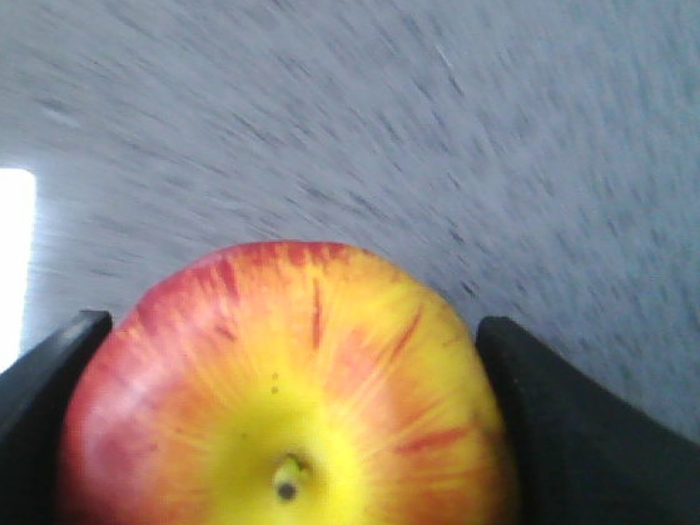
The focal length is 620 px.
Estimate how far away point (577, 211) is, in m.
0.201
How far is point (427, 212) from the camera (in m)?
0.203
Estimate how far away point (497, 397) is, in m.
0.093
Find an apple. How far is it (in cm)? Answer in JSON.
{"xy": [289, 381], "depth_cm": 8.5}
